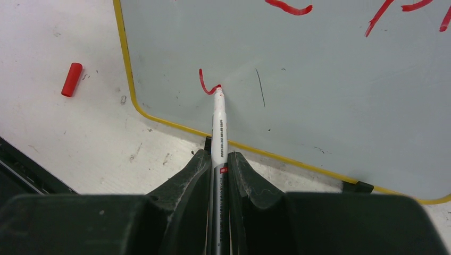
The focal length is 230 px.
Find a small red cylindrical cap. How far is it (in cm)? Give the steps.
Pixel: (75, 68)
Edge pixels: (66, 96), (78, 63)
Size in pixels = √((78 - 66)² + (96 - 63)²) = 35 px
True size ≈ 4.4 cm
Depth = focal length × true size / size in pixels = 230 × 4.4 / 35 = 28.9 cm
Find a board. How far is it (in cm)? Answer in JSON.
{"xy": [329, 68], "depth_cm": 15.4}
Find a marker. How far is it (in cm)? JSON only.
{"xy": [218, 239], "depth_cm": 9.8}
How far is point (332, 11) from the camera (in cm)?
13.3
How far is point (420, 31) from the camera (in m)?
0.13
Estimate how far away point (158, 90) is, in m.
0.21
